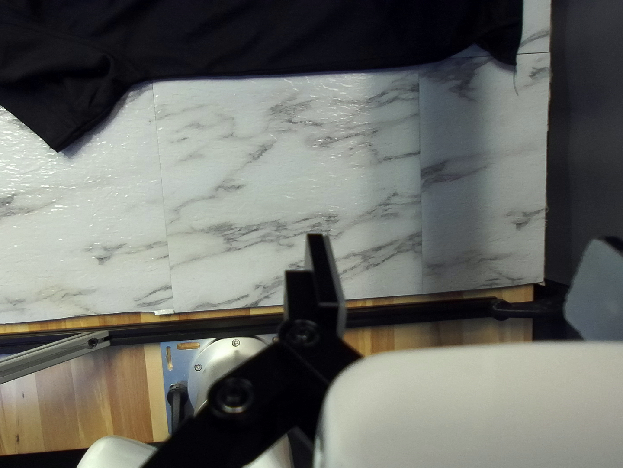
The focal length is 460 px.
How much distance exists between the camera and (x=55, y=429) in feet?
1.776

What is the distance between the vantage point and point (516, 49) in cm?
55.2

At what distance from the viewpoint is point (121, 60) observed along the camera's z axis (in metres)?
0.484

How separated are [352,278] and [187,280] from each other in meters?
0.201

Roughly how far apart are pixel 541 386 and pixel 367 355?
0.515 meters

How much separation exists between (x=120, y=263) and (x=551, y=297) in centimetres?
52.4

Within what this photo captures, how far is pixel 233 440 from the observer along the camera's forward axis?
0.087 metres

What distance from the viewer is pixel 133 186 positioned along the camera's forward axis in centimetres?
51.1

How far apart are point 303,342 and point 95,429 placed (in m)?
0.572

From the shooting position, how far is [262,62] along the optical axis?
1.668ft

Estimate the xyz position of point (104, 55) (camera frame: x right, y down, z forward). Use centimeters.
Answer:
(-22.6, -19.5, 47.8)

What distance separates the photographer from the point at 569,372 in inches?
2.96

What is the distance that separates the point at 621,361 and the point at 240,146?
479 mm

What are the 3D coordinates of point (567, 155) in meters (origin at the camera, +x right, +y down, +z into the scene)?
(0.303, -0.093, 0.579)

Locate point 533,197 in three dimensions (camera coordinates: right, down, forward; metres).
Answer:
(0.269, -0.044, 0.588)

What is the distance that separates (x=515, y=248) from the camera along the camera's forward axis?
1.956ft

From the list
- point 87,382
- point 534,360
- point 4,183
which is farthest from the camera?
point 87,382

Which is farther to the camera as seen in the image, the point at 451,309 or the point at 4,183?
the point at 451,309

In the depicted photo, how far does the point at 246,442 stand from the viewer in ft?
0.301

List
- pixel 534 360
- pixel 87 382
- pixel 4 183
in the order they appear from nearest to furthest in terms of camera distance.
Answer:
pixel 534 360
pixel 4 183
pixel 87 382

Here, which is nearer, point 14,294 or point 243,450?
point 243,450

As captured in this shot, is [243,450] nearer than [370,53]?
Yes
